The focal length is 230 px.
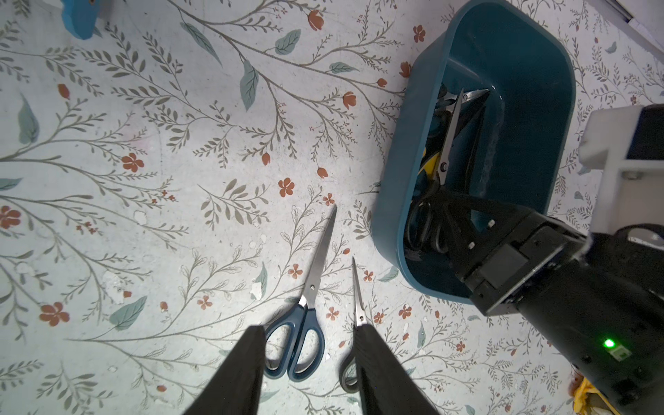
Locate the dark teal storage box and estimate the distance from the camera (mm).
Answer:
(395, 144), 228 mm

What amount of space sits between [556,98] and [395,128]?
16.0 cm

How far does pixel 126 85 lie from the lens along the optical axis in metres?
0.175

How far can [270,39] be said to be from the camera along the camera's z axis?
199 millimetres

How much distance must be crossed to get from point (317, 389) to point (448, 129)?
0.942 feet

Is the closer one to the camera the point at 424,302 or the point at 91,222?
the point at 91,222

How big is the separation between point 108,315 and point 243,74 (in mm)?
214

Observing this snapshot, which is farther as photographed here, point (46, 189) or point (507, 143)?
point (507, 143)

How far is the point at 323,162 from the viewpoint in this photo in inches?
8.69

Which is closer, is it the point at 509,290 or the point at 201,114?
the point at 509,290

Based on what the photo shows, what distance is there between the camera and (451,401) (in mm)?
293

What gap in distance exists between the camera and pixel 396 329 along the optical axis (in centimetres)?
26.0

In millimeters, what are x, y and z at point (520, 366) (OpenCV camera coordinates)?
(279, 208, 321)

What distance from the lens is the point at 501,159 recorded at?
269 mm

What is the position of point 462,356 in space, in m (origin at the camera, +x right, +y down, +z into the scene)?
(0.179, 0.177, 0.290)

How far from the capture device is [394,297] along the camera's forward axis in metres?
0.255

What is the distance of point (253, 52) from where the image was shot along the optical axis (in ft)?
0.644

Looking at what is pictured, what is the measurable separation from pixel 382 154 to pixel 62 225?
270mm
